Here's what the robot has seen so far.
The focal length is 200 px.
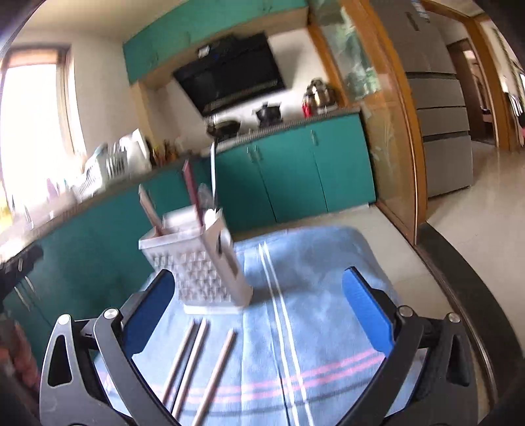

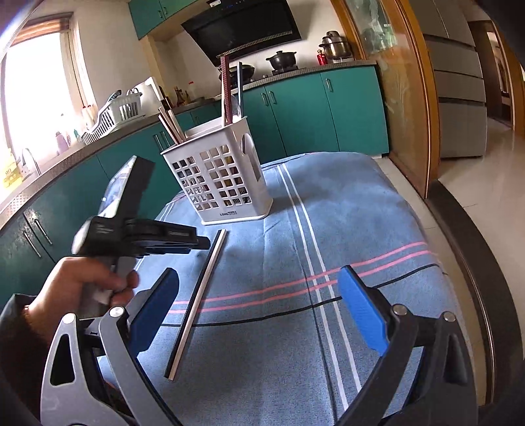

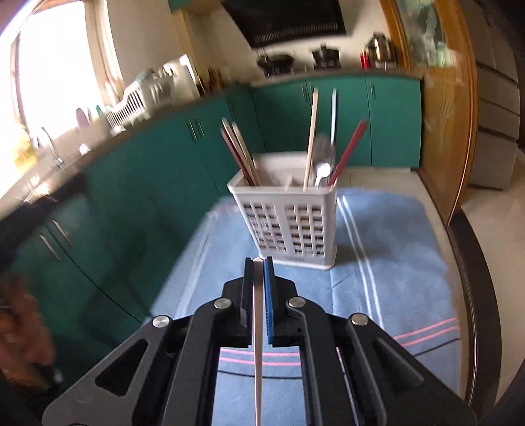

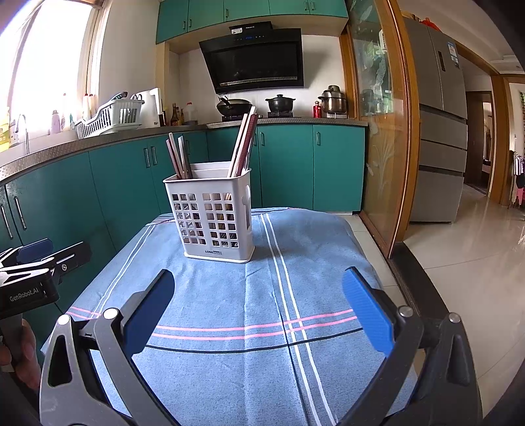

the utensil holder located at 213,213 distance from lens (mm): 319
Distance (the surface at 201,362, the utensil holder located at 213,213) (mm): 222
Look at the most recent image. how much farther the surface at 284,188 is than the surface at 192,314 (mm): 1358
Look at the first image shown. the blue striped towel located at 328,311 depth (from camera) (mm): 246
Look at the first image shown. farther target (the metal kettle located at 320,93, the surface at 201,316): metal kettle located at 320,93
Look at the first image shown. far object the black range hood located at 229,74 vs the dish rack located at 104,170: black range hood
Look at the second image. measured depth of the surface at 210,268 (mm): 263
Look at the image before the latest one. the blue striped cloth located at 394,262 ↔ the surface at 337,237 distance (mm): 119
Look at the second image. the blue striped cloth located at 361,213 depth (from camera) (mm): 256
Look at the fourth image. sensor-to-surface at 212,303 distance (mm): 267
